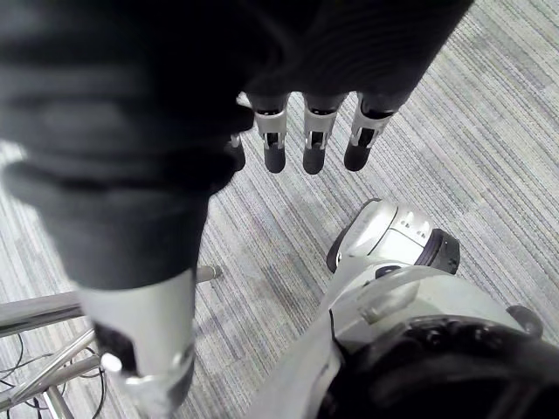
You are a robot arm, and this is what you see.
Point (479,51): more than 110 centimetres from the lens or not? True or false?
=> false
Determine the distance from point (330,161) to point (457,18). Report lengths in cm. Roughly is fine.
=> Close to 55 centimetres.
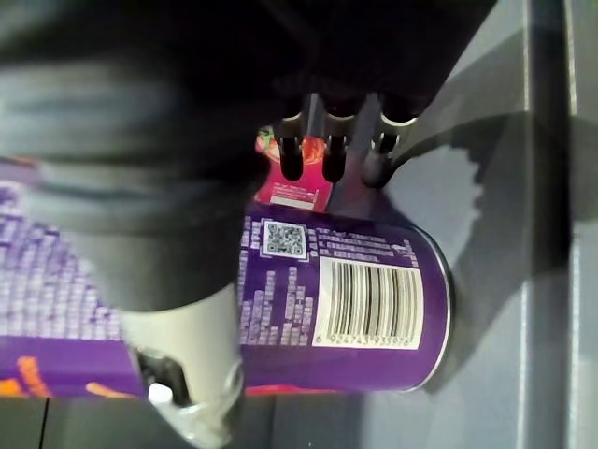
Point (219,249): more than 2.7 centimetres from the lens or not? True or false?
=> true
Determine the distance from point (153,348) to point (592,369). Report lengths in cm. Roughly is fine.
=> Close to 12 centimetres.
